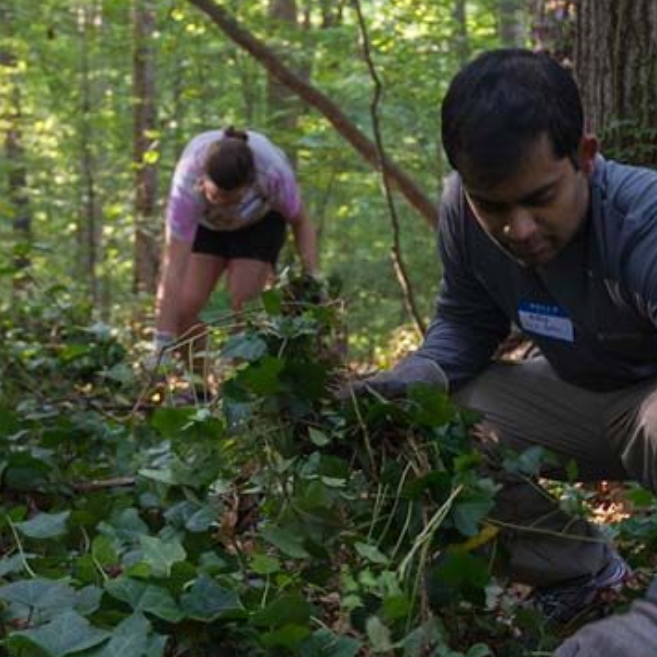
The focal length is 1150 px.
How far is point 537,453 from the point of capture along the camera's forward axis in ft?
9.10

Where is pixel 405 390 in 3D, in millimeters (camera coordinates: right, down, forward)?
(186, 149, 2747)

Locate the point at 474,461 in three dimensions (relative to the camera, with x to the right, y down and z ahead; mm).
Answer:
(324, 294, 2537)

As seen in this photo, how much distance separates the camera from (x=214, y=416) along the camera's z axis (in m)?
2.76

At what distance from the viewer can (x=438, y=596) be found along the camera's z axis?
2.41m

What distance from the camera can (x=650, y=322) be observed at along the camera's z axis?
2682mm

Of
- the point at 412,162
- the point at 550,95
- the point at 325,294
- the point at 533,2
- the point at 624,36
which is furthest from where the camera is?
the point at 412,162

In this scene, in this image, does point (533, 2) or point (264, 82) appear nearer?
point (533, 2)

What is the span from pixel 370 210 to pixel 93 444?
9203mm

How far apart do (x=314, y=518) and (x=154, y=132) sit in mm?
6369

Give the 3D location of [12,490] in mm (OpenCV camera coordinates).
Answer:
(-944, 484, 3511)

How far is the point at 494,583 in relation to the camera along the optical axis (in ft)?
10.1

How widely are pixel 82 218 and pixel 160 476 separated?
414 inches

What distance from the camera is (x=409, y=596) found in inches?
93.8

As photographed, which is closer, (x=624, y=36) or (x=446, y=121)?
(x=446, y=121)

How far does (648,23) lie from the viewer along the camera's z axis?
4287 millimetres

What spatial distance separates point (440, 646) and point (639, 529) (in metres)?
1.19

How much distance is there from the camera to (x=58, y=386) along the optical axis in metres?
4.93

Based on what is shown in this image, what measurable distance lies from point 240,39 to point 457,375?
124 inches

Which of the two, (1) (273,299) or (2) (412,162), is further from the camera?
(2) (412,162)

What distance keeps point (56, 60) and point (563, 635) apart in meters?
11.3

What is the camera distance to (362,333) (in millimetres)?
11313

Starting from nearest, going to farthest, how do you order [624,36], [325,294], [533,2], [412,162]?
[325,294]
[624,36]
[533,2]
[412,162]
